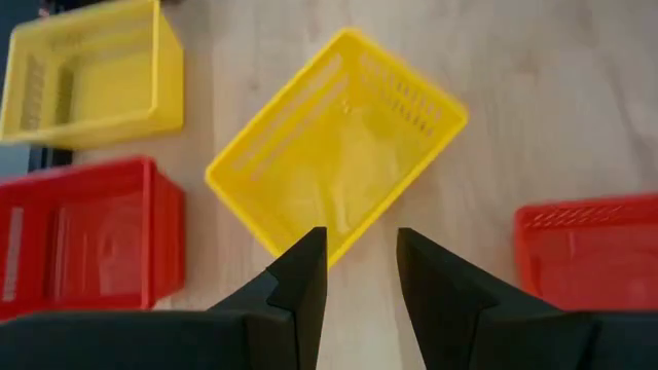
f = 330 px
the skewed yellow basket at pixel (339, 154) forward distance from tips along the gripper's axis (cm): 17
